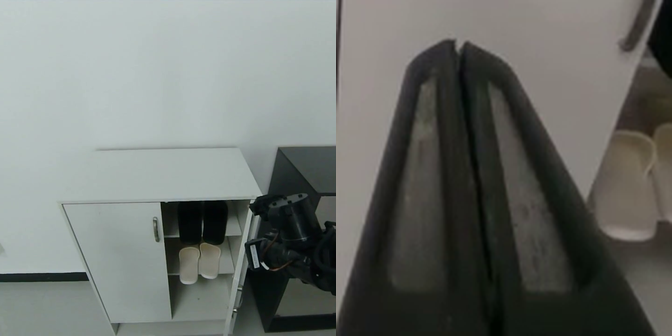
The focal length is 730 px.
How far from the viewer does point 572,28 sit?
0.633 metres

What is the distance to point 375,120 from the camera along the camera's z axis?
674 mm

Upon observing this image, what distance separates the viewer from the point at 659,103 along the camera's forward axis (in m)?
1.048

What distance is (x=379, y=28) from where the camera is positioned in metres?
0.605

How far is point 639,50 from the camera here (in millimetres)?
660

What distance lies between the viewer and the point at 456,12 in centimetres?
60.6

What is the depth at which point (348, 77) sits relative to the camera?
63.8 centimetres
